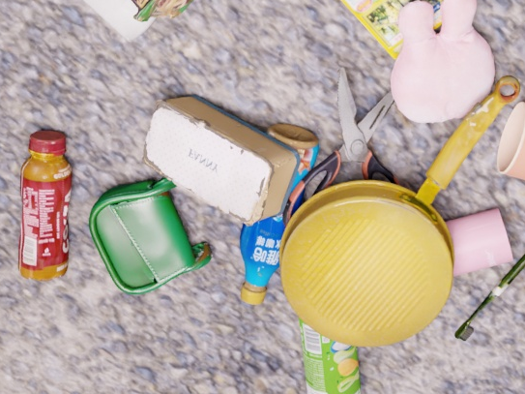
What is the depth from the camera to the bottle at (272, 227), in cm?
103.8
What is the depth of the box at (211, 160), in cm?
98.0
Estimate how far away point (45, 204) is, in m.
1.014
